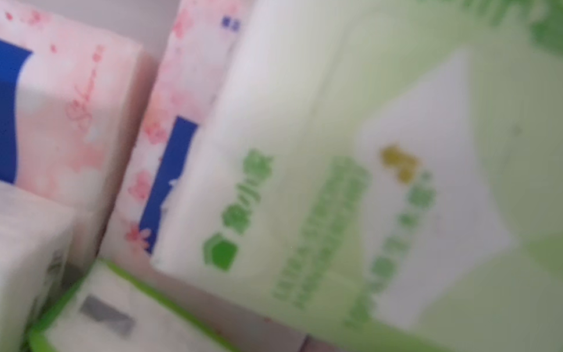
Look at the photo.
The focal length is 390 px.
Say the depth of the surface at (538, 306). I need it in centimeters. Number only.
5.7
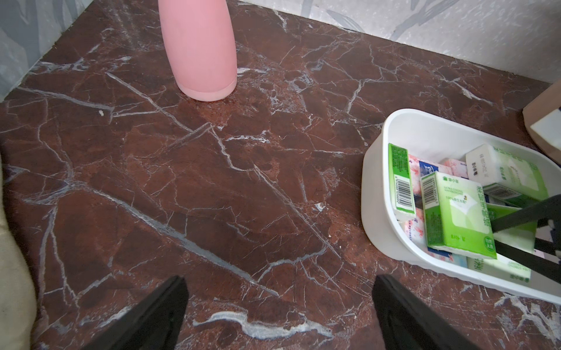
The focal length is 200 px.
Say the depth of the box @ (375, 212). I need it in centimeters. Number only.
19.8
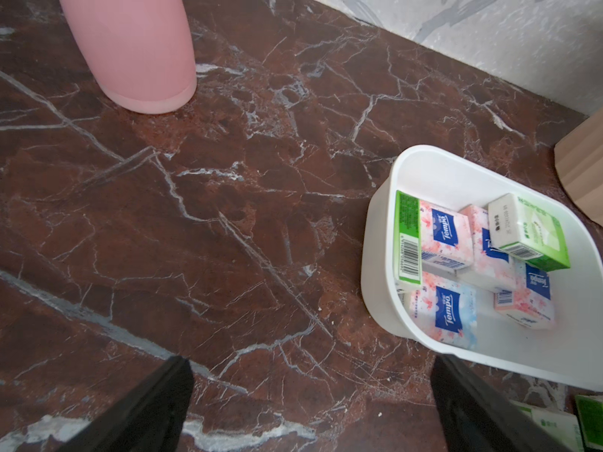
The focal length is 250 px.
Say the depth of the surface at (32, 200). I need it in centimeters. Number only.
19.0
